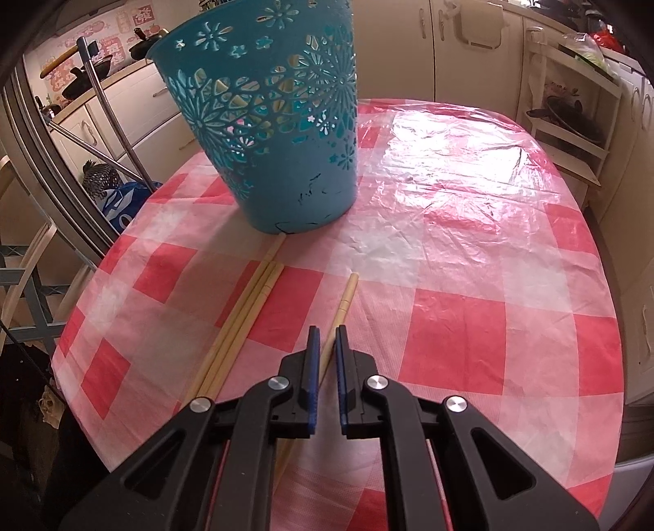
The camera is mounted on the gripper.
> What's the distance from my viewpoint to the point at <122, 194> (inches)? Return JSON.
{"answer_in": 23.1}
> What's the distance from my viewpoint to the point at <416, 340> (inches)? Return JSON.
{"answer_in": 4.8}
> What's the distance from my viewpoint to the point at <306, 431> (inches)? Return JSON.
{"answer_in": 2.6}
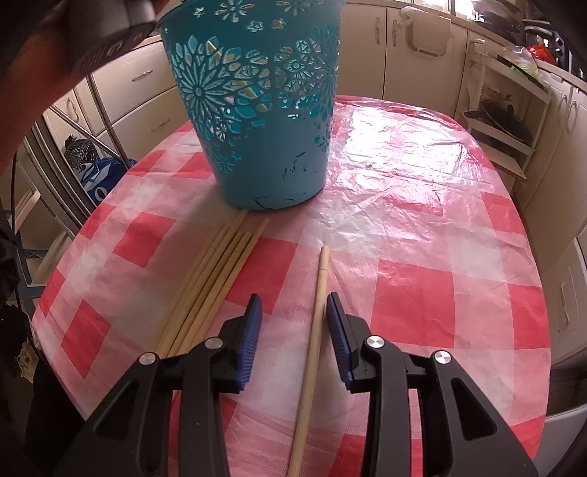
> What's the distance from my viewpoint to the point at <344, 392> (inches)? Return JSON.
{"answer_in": 3.8}
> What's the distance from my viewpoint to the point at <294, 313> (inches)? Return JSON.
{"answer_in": 5.1}
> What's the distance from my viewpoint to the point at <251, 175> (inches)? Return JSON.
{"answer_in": 6.0}
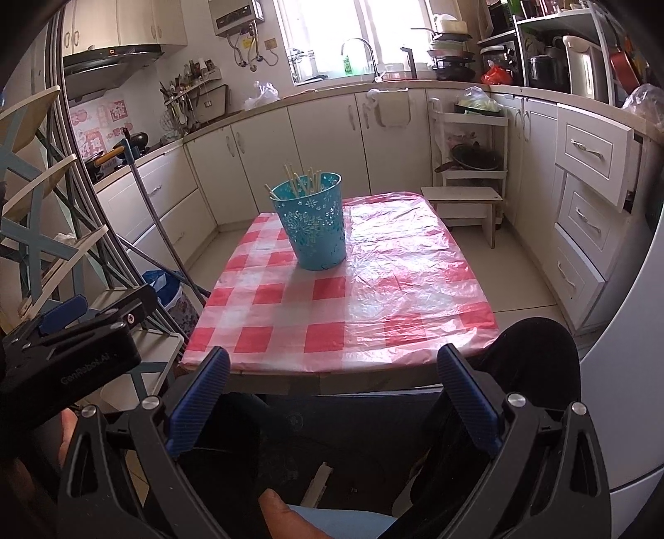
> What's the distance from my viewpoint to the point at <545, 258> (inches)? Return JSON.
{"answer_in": 31.1}
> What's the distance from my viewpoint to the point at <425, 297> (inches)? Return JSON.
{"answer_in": 15.2}
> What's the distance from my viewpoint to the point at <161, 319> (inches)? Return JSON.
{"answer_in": 26.1}
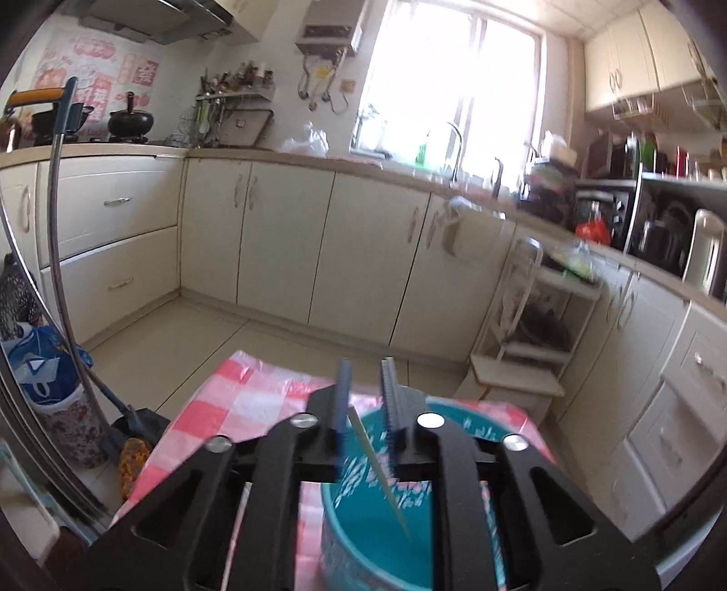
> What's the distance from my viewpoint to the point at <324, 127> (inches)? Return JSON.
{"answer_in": 55.9}
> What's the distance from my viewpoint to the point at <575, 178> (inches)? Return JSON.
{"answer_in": 45.9}
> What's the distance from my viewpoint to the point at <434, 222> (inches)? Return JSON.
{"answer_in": 40.3}
